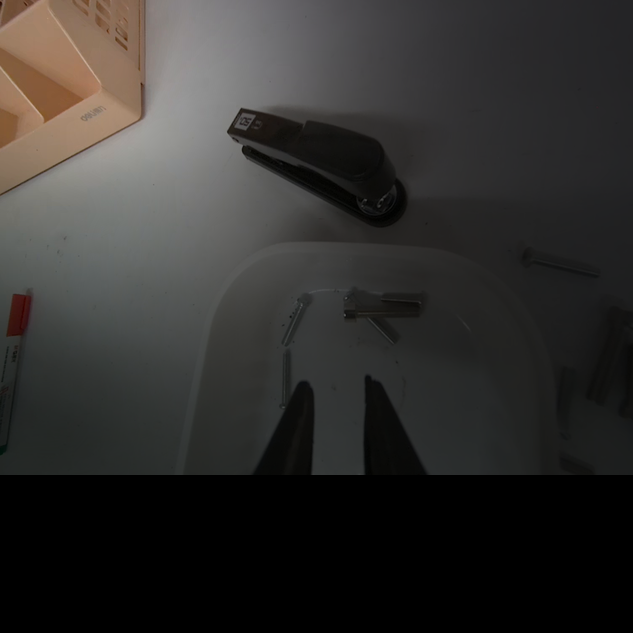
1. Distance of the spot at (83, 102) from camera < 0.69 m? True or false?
True.
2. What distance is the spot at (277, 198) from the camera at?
About 0.240 m.
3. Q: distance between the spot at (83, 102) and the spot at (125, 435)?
approx 0.293 m
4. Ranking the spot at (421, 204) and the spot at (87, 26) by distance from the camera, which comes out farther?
I think the spot at (87, 26).
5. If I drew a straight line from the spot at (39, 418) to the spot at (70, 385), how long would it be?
Just about 0.044 m.
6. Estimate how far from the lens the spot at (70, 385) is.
Somewhere near 0.274 m.
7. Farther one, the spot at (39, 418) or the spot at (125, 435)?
The spot at (39, 418) is more distant.
